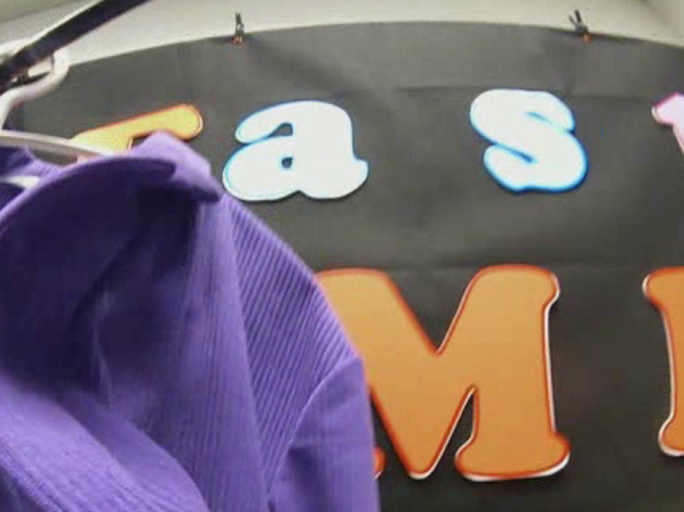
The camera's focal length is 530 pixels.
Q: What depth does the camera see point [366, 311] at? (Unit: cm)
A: 70.0cm.
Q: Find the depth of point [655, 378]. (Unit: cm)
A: 64.6cm.
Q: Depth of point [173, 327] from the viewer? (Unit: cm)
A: 16.9cm.
